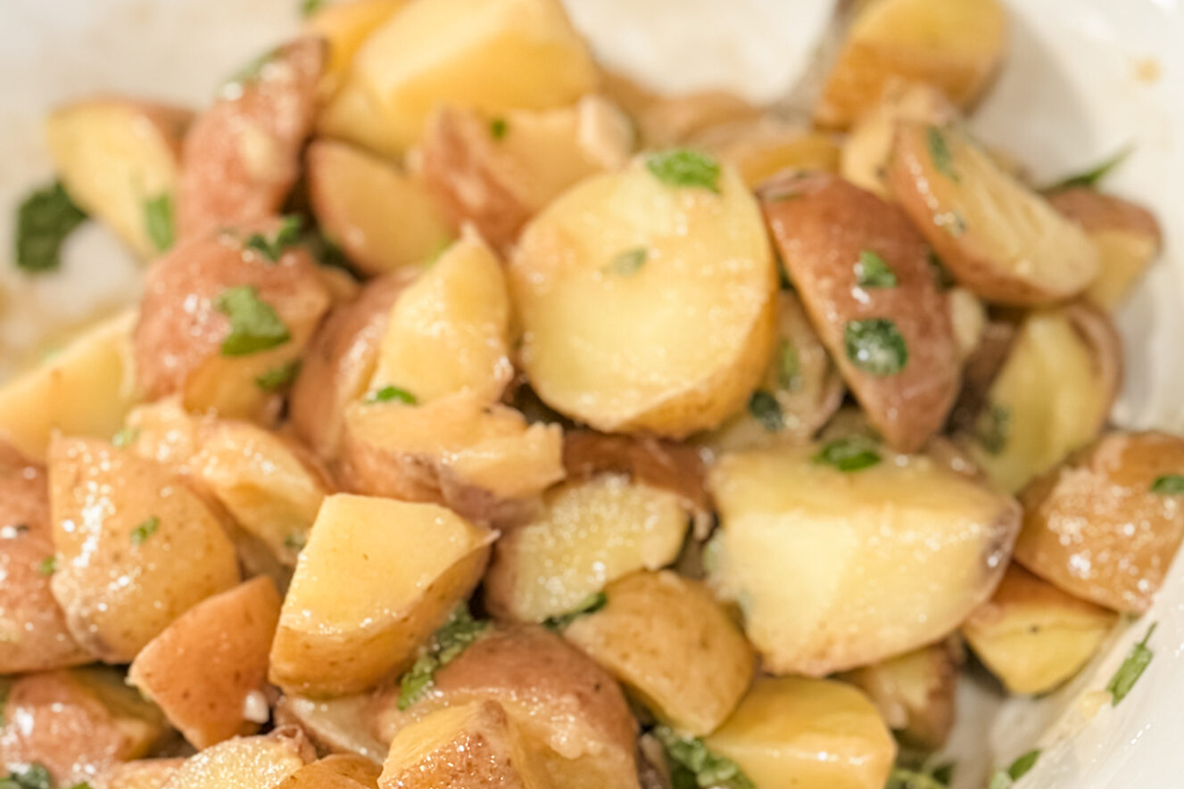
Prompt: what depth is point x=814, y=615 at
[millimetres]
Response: 430

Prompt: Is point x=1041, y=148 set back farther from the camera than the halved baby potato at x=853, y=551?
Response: Yes

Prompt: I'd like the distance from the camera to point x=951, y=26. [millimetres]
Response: 491

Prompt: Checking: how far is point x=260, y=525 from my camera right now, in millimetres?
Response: 440

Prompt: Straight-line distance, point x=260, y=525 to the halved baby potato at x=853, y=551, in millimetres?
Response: 86

